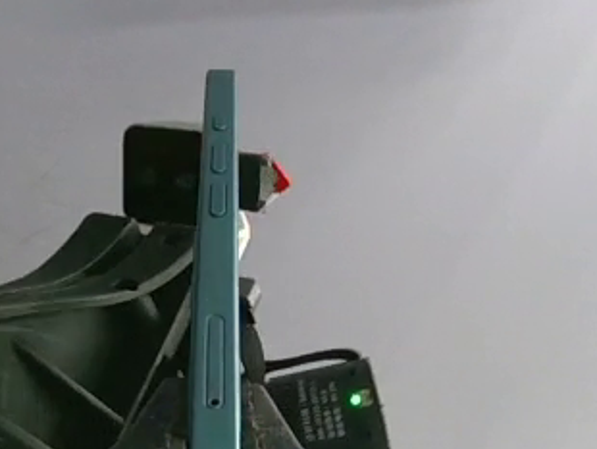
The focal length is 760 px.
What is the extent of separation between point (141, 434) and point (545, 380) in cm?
78.7

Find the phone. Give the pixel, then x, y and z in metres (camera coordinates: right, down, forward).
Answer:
[218,264], at (-0.014, 0.007, 0.131)

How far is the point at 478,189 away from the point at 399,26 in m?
0.17

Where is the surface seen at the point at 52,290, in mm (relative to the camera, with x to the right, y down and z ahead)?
(-77, 20, 230)

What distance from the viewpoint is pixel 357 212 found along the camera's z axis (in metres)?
0.75

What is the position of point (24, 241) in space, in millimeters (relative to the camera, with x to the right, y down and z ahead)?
(-257, 16, 689)

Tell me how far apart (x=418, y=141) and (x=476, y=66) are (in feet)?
0.28

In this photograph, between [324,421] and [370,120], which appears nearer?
[324,421]

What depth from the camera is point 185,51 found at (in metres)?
0.71

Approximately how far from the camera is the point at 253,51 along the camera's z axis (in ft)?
2.32

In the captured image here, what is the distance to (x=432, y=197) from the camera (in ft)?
2.49

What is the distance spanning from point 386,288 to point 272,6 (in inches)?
11.38

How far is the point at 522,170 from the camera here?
0.77 meters

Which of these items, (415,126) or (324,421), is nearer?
(324,421)

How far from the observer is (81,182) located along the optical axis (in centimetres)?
69.6

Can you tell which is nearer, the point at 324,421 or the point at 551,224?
the point at 324,421

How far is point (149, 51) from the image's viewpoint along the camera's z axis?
700 millimetres

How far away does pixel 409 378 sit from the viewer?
79.3cm
